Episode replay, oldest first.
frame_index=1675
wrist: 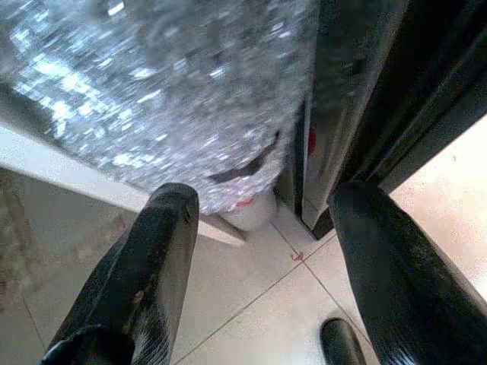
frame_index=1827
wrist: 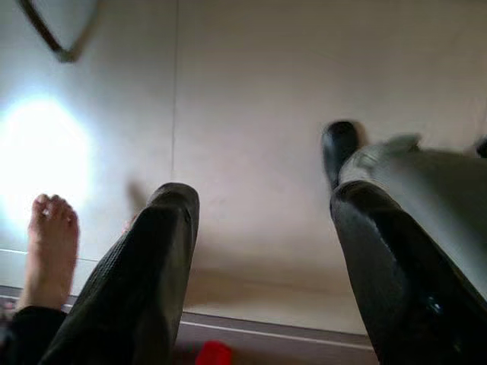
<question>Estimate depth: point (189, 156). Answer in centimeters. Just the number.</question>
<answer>62.4</answer>
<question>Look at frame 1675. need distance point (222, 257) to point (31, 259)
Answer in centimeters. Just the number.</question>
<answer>50.0</answer>
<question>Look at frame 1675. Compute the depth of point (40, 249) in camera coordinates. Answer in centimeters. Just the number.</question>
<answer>77.4</answer>
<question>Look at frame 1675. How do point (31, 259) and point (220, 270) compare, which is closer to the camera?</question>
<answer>point (220, 270)</answer>
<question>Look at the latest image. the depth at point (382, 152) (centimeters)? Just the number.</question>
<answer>28.5</answer>
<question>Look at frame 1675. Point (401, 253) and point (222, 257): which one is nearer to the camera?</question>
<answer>point (401, 253)</answer>
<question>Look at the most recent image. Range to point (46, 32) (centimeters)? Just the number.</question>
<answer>56.9</answer>
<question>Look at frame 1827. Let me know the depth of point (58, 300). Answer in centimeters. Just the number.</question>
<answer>49.7</answer>
